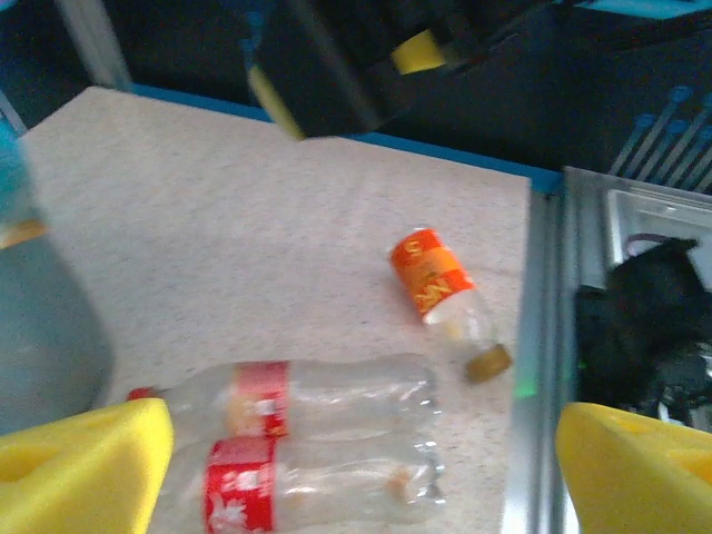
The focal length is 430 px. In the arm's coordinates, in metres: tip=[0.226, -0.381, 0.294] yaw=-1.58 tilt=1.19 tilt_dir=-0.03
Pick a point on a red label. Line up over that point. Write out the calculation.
Red label: pixel (240, 462)
Where the gripper would land: below the image
Gap right in the image ≈ -0.073 m
Gap up in the image ≈ 0.055 m
Image right, in the arm's axes = (cos(yaw), sin(yaw)) = (cos(-1.58), sin(-1.58)) = (-0.009, -1.000)
Image up, in the arm's axes = (-sin(yaw), cos(yaw)) = (1.000, -0.009)
Move = gap right * image right + gap up * image up = -0.073 * (-0.009, -1.000) + 0.055 * (1.000, -0.009) = (0.056, 0.073) m
New position = tip + move = (0.226, -0.381) + (0.056, 0.073) = (0.282, -0.308) m
Length of the move = sqrt(0.056^2 + 0.073^2) = 0.092 m
Lined up already (within 0.02 m)? 0.092 >= 0.02, so no
